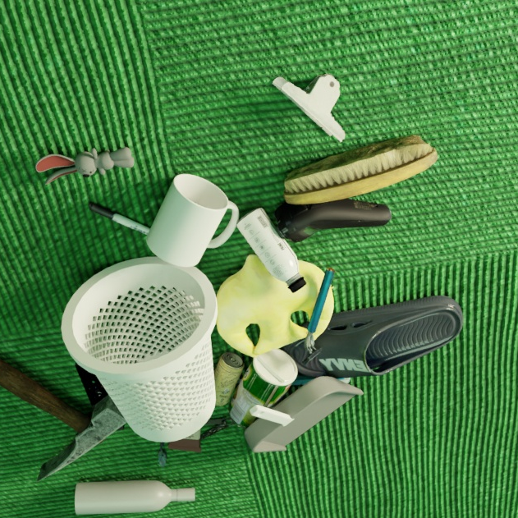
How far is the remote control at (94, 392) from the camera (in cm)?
114.7
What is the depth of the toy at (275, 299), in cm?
103.0
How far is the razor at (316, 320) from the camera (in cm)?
102.0
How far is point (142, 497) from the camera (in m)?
1.239
